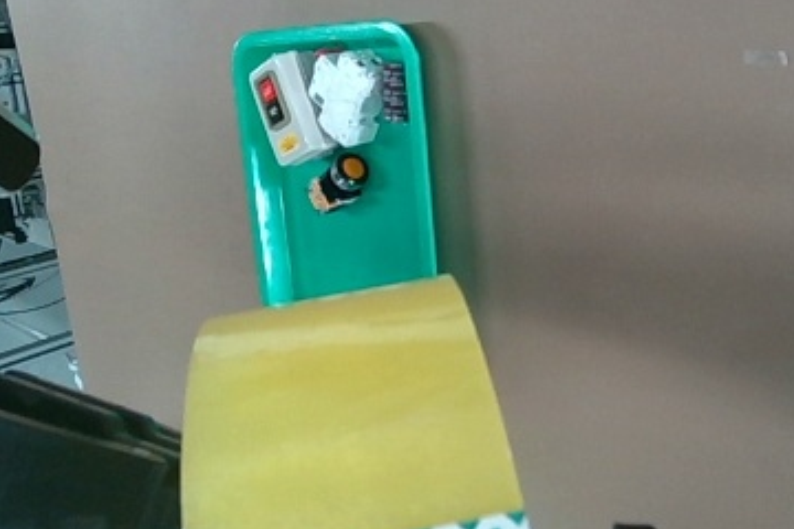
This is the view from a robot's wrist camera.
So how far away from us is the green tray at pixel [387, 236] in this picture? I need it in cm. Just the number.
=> 81.2
